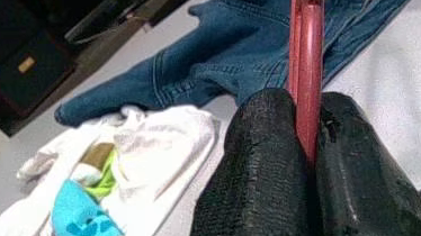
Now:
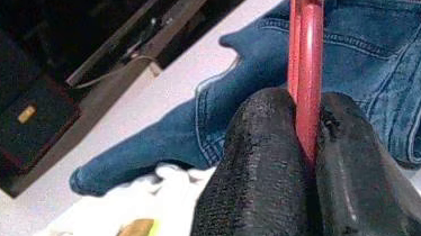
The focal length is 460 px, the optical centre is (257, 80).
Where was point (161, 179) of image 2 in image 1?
[124, 116]
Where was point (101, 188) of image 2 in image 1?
[78, 120]
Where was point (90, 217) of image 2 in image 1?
[67, 142]
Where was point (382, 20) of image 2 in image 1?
hidden
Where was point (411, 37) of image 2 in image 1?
hidden
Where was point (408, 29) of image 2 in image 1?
hidden
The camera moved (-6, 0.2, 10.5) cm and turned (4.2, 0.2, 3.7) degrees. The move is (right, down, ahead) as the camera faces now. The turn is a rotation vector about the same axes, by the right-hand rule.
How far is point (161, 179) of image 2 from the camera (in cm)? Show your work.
In image 1: (124, 116)
Lens distortion: small
Corrected for the turn = (124, 116) rotated by (-4.2, -0.2, -3.7) degrees = (125, 159)
Parallax in x = 125 - 161 = -36 px
Pixels from centre = 125 - 257 = -132 px
Depth = (focal length * move right - pixels from centre * move ahead) / parallax = (460 * (-6) - (-132) * 10.5) / (-36) = (-2760 - (-1386)) / (-36) = -1374 / (-36) = 38.2 cm
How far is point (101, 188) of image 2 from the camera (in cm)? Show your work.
In image 1: (78, 120)
Lens distortion: small
Corrected for the turn = (78, 120) rotated by (-4.2, -0.2, -3.7) degrees = (78, 166)
Parallax in x = 78 - 101 = -23 px
Pixels from centre = 78 - 257 = -179 px
Depth = (focal length * move right - pixels from centre * move ahead) / parallax = (460 * (-6) - (-179) * 10.5) / (-23) = (-2760 - (-1879.5)) / (-23) = -880.5 / (-23) = 38.3 cm
